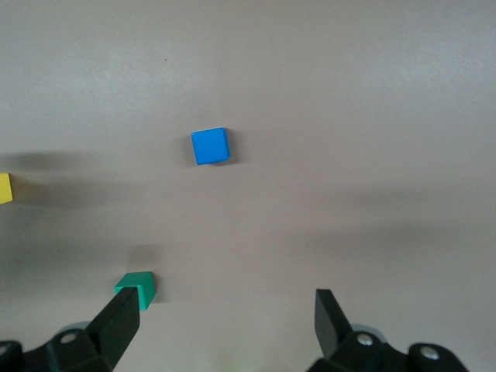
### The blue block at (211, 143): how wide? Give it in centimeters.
5.3cm

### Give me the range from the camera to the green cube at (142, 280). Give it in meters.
0.526m

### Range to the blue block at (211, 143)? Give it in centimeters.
45.2cm

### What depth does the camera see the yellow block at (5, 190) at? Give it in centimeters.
51.1cm

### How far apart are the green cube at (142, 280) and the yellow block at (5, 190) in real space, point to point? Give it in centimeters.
28.1cm

